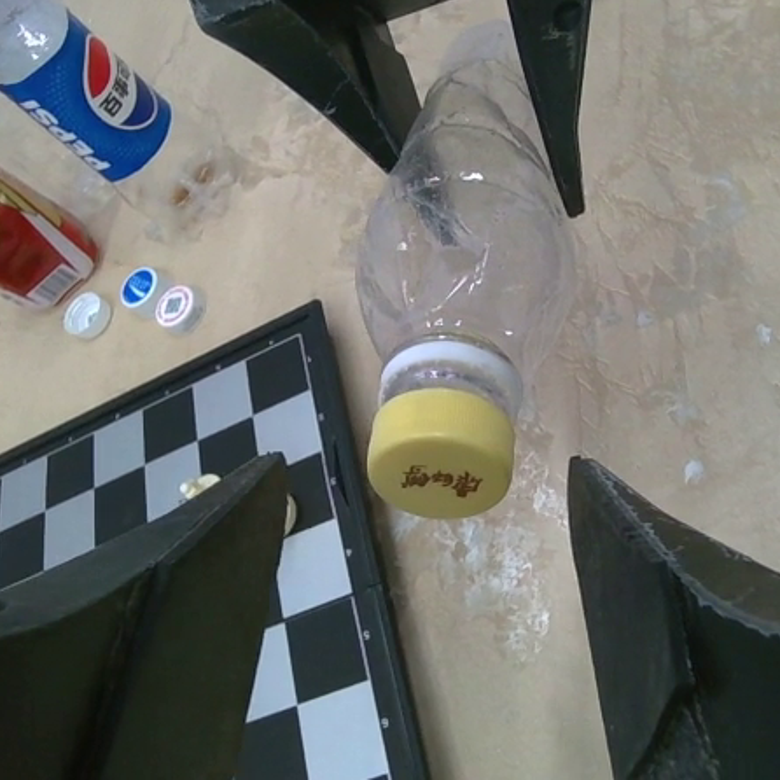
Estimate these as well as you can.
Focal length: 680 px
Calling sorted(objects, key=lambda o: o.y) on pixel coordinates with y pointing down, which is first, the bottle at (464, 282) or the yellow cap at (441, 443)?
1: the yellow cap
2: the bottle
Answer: 2
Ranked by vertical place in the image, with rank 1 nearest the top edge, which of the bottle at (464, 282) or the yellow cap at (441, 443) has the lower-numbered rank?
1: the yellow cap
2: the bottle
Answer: 2
